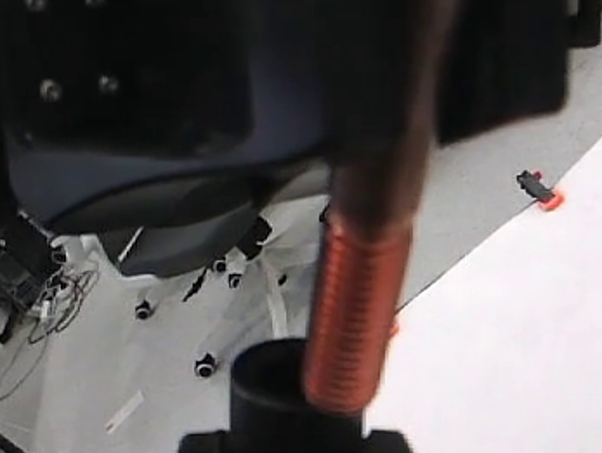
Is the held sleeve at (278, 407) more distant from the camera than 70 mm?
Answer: Yes
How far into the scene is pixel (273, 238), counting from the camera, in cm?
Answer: 273.8 cm
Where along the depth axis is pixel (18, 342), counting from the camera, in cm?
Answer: 391.1 cm
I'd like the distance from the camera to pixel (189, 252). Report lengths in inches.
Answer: 84.4 in
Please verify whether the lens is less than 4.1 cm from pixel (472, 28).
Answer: No
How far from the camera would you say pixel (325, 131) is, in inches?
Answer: 3.2 in
